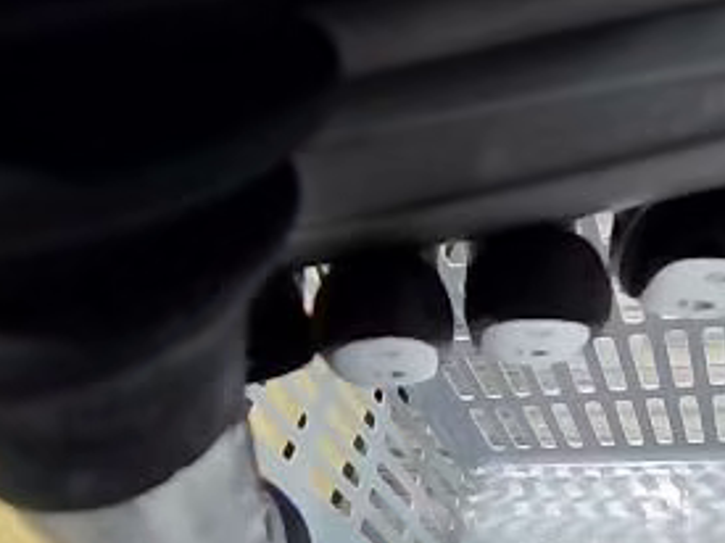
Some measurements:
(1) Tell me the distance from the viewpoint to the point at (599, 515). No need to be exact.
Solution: 36 cm.
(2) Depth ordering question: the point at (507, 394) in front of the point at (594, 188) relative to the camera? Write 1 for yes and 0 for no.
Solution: 0
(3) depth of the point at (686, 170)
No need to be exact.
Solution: 8 cm.
